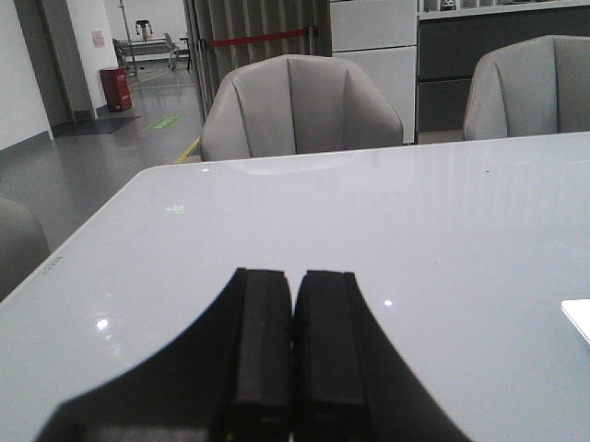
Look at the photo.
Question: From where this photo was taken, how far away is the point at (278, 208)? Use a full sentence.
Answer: The point at (278, 208) is at a depth of 66.7 centimetres.

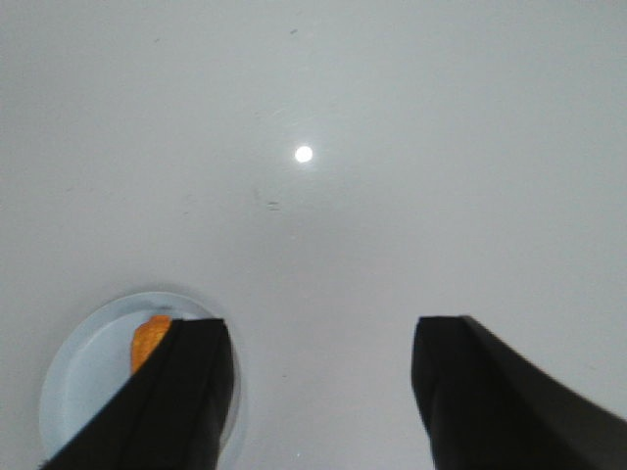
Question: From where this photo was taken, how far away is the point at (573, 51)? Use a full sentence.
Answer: The point at (573, 51) is at a depth of 56.4 centimetres.

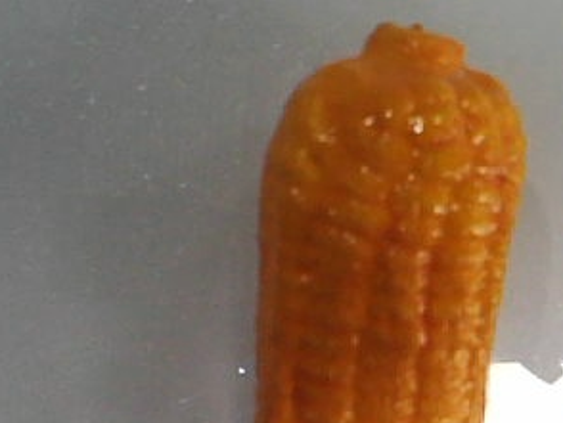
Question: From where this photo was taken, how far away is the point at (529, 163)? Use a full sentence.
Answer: The point at (529, 163) is at a depth of 19.0 centimetres.

